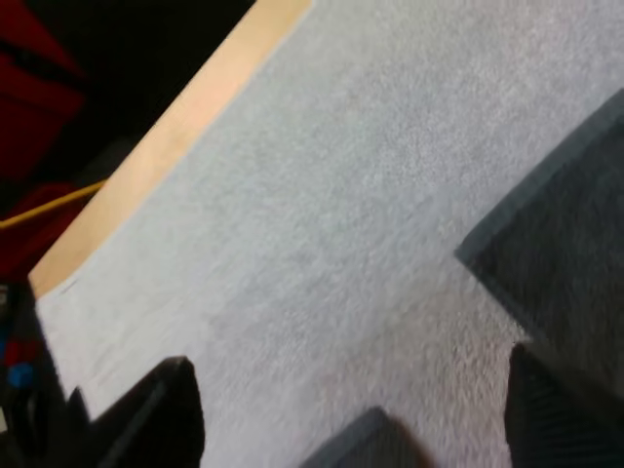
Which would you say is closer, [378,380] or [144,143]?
[378,380]

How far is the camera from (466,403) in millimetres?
357

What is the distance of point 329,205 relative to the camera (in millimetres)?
438

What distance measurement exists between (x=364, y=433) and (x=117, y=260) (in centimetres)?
29.4

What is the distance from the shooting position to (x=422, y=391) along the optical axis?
0.37 m

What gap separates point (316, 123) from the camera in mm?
458

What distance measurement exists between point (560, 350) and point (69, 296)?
45.2 centimetres

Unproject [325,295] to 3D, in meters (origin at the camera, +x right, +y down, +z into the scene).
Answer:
(0.000, 0.037, 0.424)

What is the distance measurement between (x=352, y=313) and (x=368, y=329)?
0.054ft

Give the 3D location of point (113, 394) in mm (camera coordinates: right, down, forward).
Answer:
(-184, 130, 520)

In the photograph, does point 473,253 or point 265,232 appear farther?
point 265,232

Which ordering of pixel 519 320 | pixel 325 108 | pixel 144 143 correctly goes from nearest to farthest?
pixel 519 320, pixel 325 108, pixel 144 143

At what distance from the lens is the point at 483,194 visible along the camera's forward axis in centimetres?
37.5

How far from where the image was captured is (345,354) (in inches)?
16.02

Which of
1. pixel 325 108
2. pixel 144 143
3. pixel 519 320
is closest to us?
pixel 519 320

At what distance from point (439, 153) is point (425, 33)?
0.298ft

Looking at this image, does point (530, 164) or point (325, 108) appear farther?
point (325, 108)

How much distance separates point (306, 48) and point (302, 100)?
0.04 meters

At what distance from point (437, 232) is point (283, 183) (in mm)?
137

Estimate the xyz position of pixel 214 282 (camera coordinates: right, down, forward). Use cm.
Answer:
(-9.1, 3.1, 48.4)

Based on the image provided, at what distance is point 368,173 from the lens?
42.5cm

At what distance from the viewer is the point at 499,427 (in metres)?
0.34

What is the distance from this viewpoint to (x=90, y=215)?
1.934 feet
